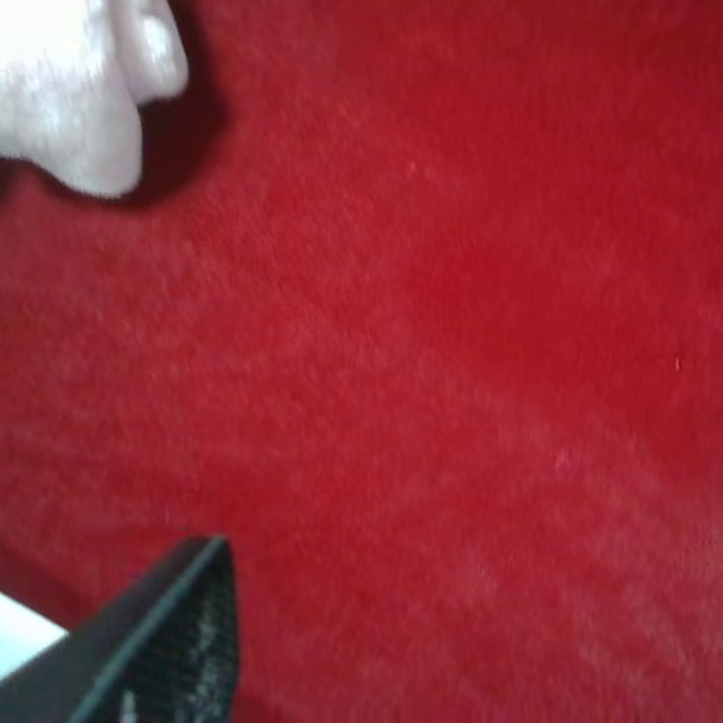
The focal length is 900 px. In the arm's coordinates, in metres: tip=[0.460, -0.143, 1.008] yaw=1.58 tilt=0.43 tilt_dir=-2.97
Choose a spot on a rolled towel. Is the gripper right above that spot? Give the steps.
Rolled towel: at (80, 83)
Where the gripper would land: (530, 458)
Error right in the image ~ -0.173 m
Error up in the image ~ 0.151 m
Image right, in the arm's axes = (cos(yaw), sin(yaw)) = (cos(1.58), sin(1.58)) = (-0.009, 1.000)
Image up, in the arm's axes = (-sin(yaw), cos(yaw)) = (-1.000, -0.009)
Move = error right * image right + error up * image up = -0.173 * (-0.009, 1.000) + 0.151 * (-1.000, -0.009) = (-0.149, -0.174) m
Goal = tip + move = (0.460, -0.143) + (-0.149, -0.174) = (0.311, -0.317) m
Length of the move = sqrt((-0.149)**2 + (-0.174)**2) = 0.229 m
Lined up (within 0.02 m)? 0.229 >= 0.02, so no
